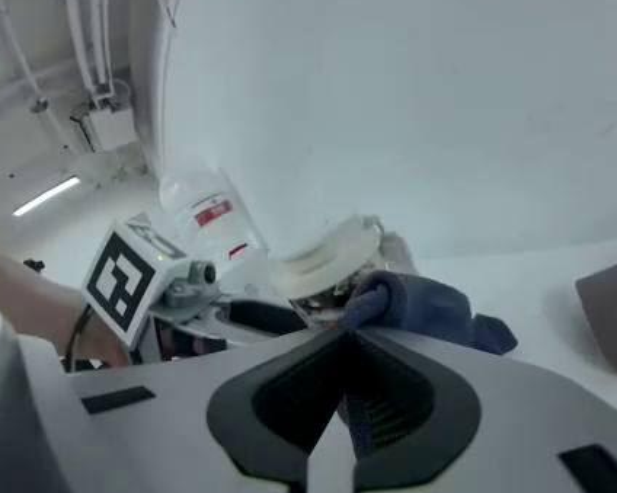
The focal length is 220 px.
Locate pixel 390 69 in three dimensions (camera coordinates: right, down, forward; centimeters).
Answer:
(12.4, -29.3, 27.4)

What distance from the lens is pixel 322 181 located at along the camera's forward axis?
0.549 meters

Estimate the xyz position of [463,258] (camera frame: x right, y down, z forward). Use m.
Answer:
(0.288, 0.030, 0.352)

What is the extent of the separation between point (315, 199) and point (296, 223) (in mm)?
163

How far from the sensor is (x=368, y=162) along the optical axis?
41.1 centimetres

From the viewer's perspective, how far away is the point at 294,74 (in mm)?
428

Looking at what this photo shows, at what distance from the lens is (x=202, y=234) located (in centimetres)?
100.6

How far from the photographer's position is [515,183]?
224mm

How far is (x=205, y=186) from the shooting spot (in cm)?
99.5

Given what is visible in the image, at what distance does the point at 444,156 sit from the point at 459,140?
0.120 ft

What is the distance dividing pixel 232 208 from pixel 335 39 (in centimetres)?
87.8

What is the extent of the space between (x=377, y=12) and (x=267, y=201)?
69.3cm

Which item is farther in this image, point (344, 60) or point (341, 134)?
point (341, 134)

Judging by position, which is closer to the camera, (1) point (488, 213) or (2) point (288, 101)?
(1) point (488, 213)

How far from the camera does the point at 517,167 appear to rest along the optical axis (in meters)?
0.212

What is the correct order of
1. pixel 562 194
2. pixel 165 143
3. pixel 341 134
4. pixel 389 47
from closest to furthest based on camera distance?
pixel 562 194, pixel 389 47, pixel 341 134, pixel 165 143

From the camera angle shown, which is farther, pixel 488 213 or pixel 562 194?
pixel 488 213

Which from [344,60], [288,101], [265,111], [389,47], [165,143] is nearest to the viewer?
[389,47]

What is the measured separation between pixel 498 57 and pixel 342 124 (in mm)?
309

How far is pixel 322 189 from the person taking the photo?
0.566 m

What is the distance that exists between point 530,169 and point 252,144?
76.9cm

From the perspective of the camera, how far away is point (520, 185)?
0.721 feet

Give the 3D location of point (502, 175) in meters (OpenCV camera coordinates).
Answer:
(0.284, -0.100, 0.234)
